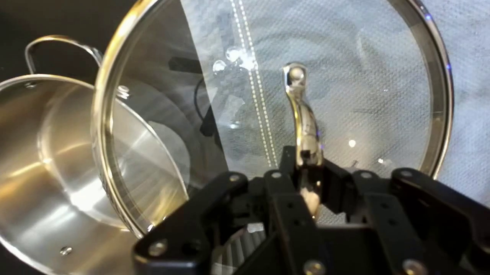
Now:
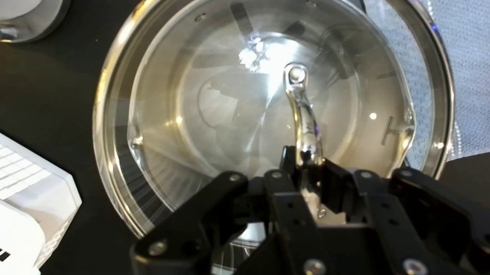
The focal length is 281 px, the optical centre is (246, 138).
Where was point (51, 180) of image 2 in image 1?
out of view
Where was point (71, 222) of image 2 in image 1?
out of view
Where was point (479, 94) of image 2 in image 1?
hidden
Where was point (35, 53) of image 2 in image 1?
out of view
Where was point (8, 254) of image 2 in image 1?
out of view
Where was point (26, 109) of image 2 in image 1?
out of view
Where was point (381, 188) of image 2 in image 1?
on the gripper
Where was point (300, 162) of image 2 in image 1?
moved
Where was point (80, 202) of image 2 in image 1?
out of view
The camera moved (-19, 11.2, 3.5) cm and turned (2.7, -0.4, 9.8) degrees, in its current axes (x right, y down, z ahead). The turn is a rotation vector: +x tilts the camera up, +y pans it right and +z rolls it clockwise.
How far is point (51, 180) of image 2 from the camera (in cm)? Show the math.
Same point in image 1: out of view, so can't triangulate
Estimated depth ~ 38.1 cm
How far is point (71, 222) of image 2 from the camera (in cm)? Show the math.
Same point in image 1: out of view, so can't triangulate
Estimated depth ~ 43.8 cm
